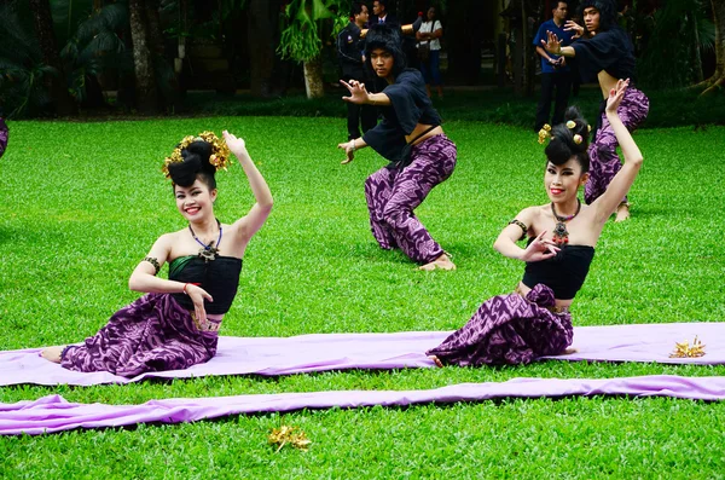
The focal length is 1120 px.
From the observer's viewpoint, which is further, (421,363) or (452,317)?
(452,317)

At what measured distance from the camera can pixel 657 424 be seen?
4.40 metres

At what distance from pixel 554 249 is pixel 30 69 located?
17.2 metres

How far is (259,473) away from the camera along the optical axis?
13.1ft

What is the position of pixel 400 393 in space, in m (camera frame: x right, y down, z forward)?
(0.16, 0.65, 4.71)

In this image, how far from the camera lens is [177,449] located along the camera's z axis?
13.8 ft

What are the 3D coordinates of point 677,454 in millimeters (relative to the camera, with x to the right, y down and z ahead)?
(1155, 785, 4094)

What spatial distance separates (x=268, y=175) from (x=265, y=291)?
645cm

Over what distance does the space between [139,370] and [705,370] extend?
2.64 metres

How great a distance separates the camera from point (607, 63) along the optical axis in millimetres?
9766

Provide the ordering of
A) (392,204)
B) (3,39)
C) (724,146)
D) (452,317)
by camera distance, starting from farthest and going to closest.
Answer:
(3,39) → (724,146) → (392,204) → (452,317)

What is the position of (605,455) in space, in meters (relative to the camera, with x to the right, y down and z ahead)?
(0.89, 0.79, 4.10)

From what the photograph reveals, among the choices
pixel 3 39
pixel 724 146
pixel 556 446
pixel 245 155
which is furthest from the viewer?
pixel 3 39

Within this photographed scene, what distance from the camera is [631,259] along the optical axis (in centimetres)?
823

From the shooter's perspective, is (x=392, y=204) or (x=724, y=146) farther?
(x=724, y=146)

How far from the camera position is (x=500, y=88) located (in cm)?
2544

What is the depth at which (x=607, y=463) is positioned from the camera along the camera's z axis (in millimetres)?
4043

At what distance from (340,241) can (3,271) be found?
2.74 m

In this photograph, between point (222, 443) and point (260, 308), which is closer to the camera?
point (222, 443)

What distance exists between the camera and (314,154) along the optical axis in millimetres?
15852

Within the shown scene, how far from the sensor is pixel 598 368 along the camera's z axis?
17.4 ft

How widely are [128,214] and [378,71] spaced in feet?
12.5

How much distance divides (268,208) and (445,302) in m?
2.01
